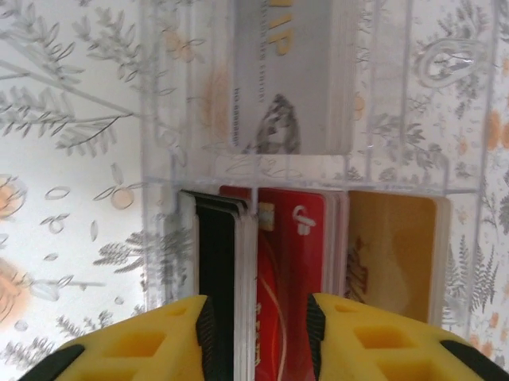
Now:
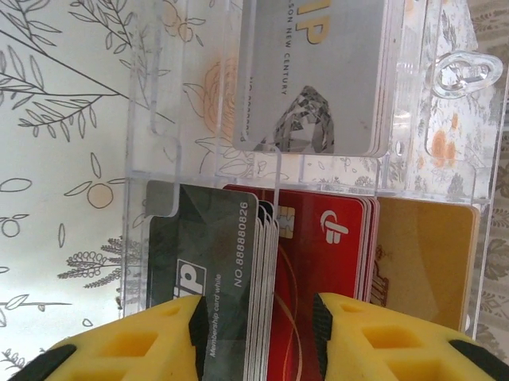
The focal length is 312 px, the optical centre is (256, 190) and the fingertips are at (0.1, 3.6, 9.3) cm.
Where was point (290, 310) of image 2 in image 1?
[272, 294]
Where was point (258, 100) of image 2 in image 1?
[243, 109]
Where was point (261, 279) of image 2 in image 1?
[242, 267]
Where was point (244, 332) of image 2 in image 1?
[232, 317]
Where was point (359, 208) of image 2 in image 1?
[322, 202]
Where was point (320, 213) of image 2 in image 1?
[292, 208]
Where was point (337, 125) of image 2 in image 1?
[302, 127]
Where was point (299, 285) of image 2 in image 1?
[280, 273]
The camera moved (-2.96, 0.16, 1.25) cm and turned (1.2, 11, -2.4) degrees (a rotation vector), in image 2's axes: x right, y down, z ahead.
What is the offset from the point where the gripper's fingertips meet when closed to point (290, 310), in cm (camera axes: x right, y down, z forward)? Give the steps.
Same point in image 1: (272, 294)
Lens distortion: small
Corrected for the turn = (272, 294) rotated by (-1.2, -11, 2.4) degrees = (207, 302)
Parallax in x = 207 - 290 = -83 px
Pixels from centre = 207 - 256 = -49 px
Depth = (focal length * move right - pixels from centre * move ahead) / parallax = (312 * (-2.96) - (-49) * 1.25) / (-83) = (-923.52 - (-61.25)) / (-83) = -862.27 / (-83) = 10.4 cm
Right of the camera = (x - centre x) * depth / focal length = (290 - 256) * 10.4 / 312 = 1.1 cm
Down from the camera = (y - centre y) * depth / focal length = (310 - 190) * 10.4 / 312 = 4.0 cm
From the fingertips = (right, down, depth) - fingertips = (1.1, 4.0, 10.4) - (0.1, 3.6, 9.3) = (1.0, 0.4, 1.1) cm
Between the fingers? maybe
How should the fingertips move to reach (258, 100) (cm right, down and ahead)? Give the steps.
Same point in image 1: (243, 109)
Lens distortion: small
Corrected for the turn = (243, 109) rotated by (-1.2, -11, 2.4) degrees = (185, 112)
Parallax in x = 185 - 258 = -73 px
Pixels from centre = 185 - 256 = -71 px
Depth = (focal length * move right - pixels from centre * move ahead) / parallax = (312 * (-2.96) - (-71) * 1.25) / (-73) = (-923.52 - (-88.75)) / (-73) = -834.77 / (-73) = 11.4 cm
Right of the camera = (x - centre x) * depth / focal length = (258 - 256) * 11.4 / 312 = 0.1 cm
Down from the camera = (y - centre y) * depth / focal length = (100 - 190) * 11.4 / 312 = -3.3 cm
From the fingertips = (right, down, depth) - fingertips = (0.1, -3.3, 11.4) - (0.1, 3.6, 9.3) = (0.0, -6.9, 2.1) cm
Between the fingers? no
